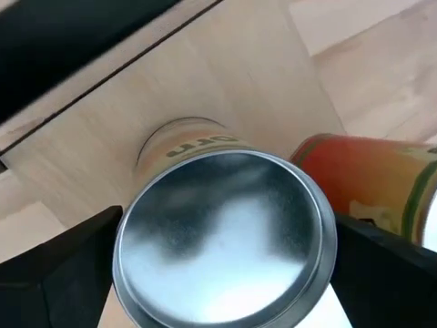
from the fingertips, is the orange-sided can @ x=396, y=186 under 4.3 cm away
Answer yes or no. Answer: no
